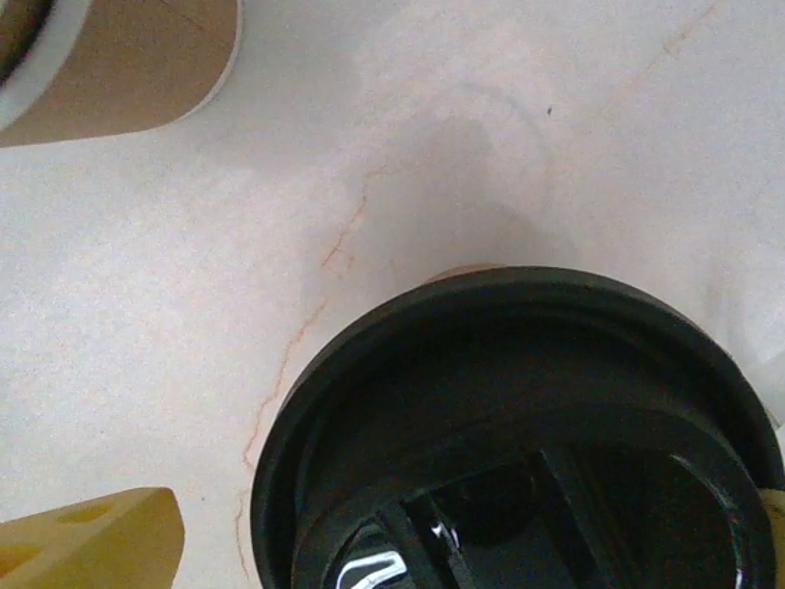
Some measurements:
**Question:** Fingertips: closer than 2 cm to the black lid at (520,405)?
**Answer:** No.

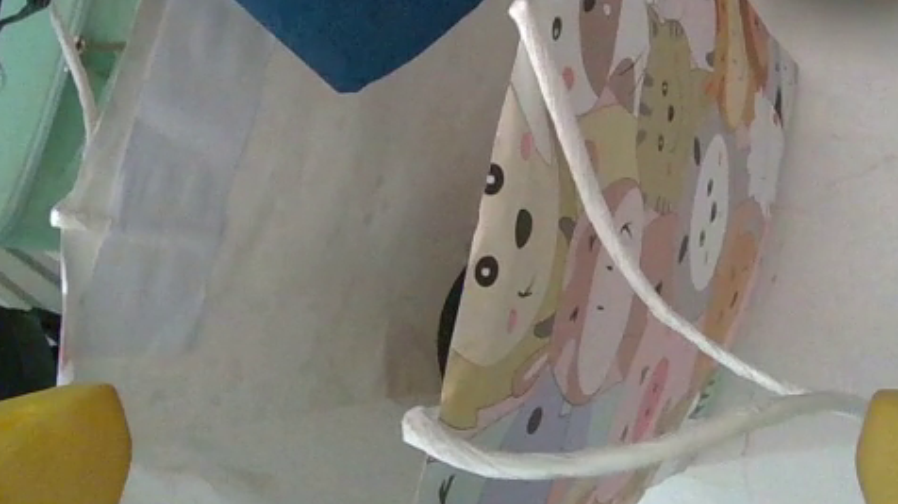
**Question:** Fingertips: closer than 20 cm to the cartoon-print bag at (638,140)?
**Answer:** Yes.

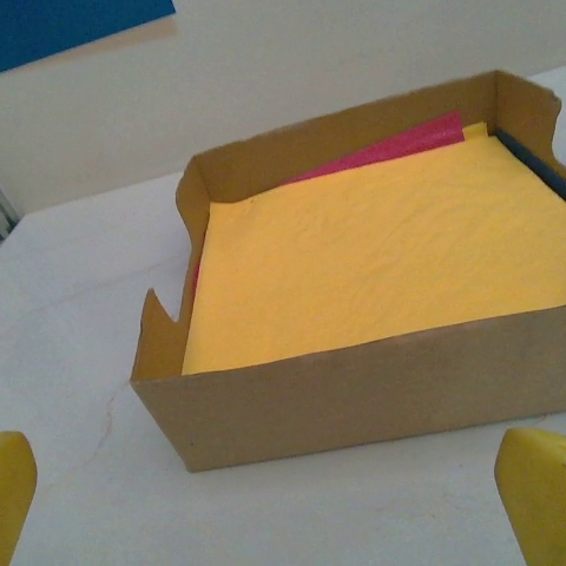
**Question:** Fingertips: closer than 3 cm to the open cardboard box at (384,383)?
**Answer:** No.

